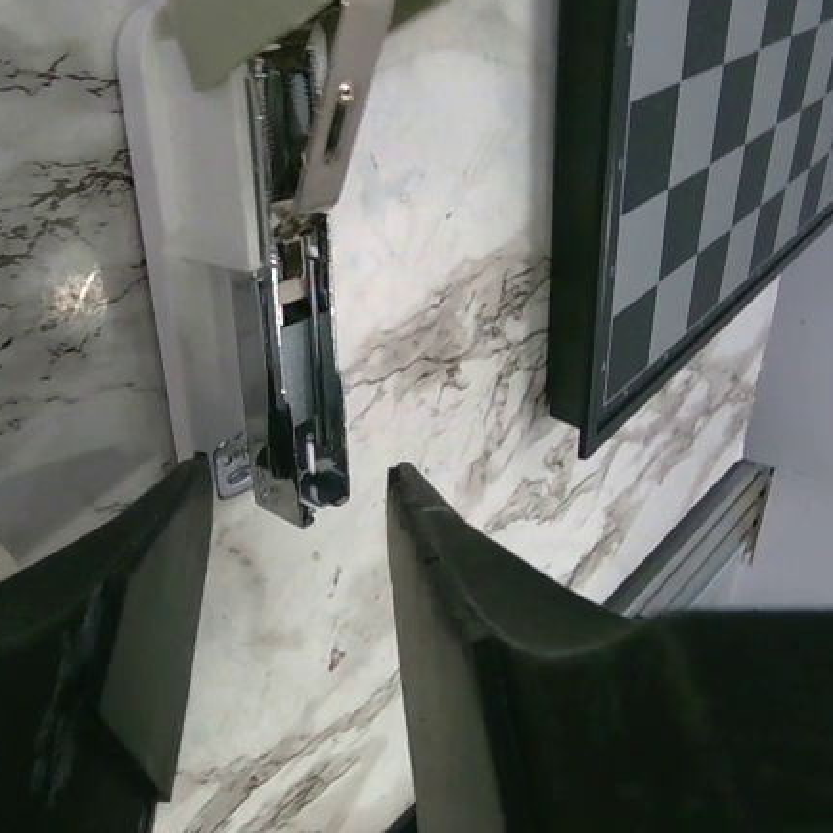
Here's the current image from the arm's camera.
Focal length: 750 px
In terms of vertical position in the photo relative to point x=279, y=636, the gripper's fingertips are further up.
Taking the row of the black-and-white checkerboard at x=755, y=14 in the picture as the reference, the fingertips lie below it.
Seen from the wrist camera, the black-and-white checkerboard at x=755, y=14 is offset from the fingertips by 16.4 cm right.
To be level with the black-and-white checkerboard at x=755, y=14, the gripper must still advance 19.8 cm.
